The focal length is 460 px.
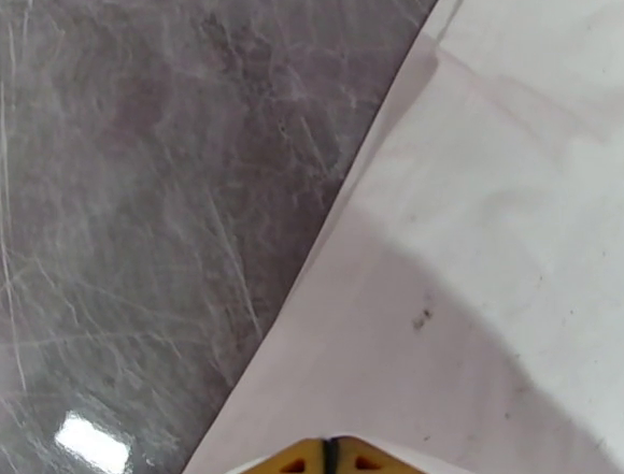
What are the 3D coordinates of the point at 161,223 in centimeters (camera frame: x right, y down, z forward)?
(-5.1, -0.5, 14.9)

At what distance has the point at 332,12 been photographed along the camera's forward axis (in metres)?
0.155

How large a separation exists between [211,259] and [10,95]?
0.336 feet

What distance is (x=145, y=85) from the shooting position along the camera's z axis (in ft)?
0.475

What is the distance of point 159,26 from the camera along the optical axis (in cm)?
14.4

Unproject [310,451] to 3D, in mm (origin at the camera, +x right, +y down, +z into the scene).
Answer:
(-1, 42, 82)

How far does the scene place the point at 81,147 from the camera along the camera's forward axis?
0.142 meters

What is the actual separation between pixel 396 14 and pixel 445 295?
0.113 m

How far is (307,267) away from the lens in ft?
0.524

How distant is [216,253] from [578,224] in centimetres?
15.9

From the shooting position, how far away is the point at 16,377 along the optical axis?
14.1 centimetres

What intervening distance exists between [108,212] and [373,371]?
0.373ft

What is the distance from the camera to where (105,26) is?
0.140 meters

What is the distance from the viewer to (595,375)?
193 millimetres

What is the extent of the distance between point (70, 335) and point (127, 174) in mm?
63

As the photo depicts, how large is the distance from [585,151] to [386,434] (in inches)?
6.19

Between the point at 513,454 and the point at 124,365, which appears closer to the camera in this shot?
the point at 124,365

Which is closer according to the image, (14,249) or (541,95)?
(14,249)

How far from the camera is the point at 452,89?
16.6cm

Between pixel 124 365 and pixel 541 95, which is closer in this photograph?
pixel 124 365

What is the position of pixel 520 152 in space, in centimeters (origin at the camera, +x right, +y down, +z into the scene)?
(8.7, -3.6, 17.4)
